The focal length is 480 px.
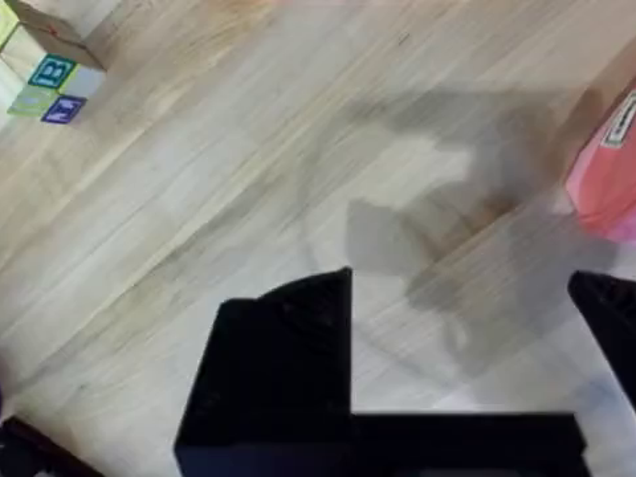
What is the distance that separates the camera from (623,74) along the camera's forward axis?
1.019 feet

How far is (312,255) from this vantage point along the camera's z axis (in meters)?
0.390

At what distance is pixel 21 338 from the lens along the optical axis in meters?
0.482

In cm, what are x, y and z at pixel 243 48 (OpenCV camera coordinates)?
(-5.8, -14.8, 38.2)

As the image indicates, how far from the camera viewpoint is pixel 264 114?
0.385 meters

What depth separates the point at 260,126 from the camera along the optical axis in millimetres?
387

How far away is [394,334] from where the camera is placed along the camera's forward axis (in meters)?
0.380

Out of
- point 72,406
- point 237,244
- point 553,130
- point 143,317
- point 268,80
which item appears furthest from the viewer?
point 72,406

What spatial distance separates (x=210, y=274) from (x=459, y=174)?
0.221m

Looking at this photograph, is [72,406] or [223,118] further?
[72,406]

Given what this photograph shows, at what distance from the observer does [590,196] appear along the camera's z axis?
0.969 ft

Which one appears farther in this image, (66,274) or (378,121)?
(66,274)

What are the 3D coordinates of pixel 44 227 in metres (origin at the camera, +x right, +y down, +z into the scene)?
(-0.247, -0.010, 0.457)

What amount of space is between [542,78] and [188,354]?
0.360 meters

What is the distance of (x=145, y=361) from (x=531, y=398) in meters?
0.332

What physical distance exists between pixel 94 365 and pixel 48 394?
0.065 m

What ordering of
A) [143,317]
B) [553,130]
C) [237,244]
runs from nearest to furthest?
[553,130] < [237,244] < [143,317]

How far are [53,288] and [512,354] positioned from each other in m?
0.407

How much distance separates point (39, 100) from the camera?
391 mm

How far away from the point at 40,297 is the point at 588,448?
489 millimetres

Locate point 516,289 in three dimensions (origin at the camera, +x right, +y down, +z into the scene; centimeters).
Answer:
(14.7, 3.8, 34.9)

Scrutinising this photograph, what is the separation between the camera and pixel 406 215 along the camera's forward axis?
364mm

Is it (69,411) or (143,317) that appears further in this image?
(69,411)
